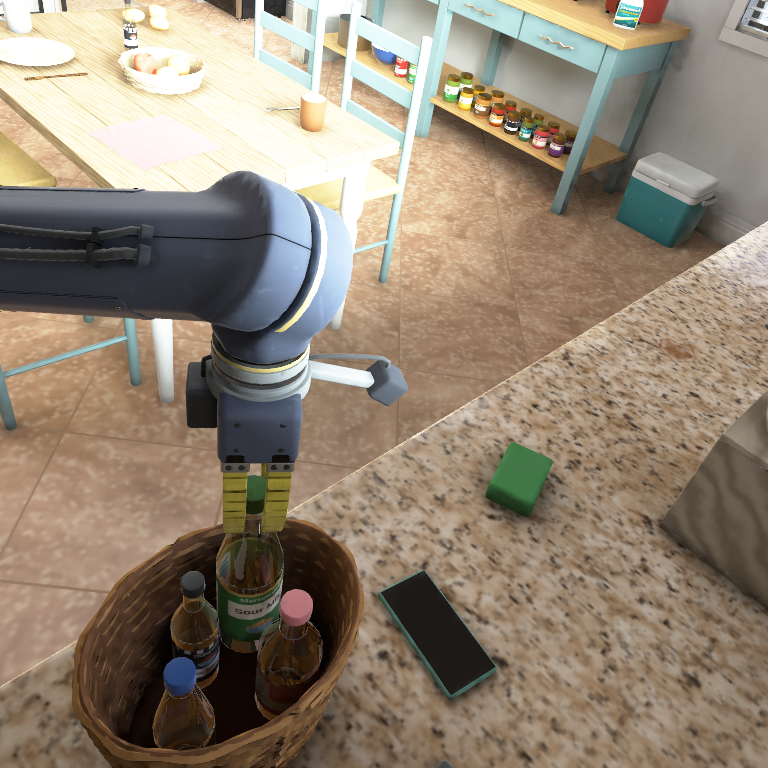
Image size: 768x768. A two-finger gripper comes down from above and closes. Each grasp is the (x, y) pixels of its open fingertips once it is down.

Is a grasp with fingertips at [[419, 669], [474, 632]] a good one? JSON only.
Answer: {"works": true}

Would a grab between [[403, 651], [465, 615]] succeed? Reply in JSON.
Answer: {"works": true}

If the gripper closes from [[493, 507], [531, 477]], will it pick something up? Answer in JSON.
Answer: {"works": false, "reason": "finger_hits_object"}

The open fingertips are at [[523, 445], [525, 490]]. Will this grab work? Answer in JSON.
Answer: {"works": false, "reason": "finger_hits_object"}

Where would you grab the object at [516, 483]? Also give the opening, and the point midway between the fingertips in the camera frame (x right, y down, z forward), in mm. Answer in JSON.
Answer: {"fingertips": [[489, 469], [546, 496]], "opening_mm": 87, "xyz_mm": [188, 140, 975]}

